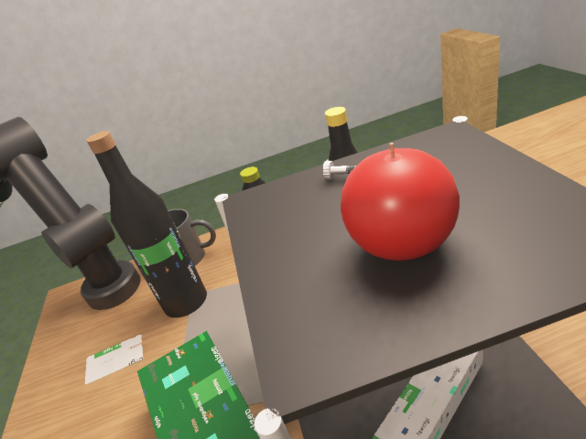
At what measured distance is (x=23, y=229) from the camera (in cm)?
290.7

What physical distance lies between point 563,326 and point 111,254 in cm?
68.1

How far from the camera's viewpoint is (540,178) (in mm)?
348

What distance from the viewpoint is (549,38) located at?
322.5cm

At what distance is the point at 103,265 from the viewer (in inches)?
28.03

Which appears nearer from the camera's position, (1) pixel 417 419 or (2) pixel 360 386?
(2) pixel 360 386

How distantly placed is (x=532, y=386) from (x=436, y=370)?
10.4 cm

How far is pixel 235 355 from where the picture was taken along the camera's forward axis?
58.4 cm

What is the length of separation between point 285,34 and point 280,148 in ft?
2.585

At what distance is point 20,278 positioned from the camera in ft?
8.377

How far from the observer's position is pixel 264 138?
3069mm

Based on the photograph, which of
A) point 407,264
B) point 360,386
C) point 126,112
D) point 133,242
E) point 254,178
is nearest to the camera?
point 360,386

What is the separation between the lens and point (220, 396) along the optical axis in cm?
46.3

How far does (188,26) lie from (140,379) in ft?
8.277

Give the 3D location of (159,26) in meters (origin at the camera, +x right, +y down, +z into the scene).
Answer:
(-0.801, -1.164, 2.531)

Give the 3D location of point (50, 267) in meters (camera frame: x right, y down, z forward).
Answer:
(-1.482, 0.294, 2.576)

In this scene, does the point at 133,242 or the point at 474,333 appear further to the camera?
the point at 133,242
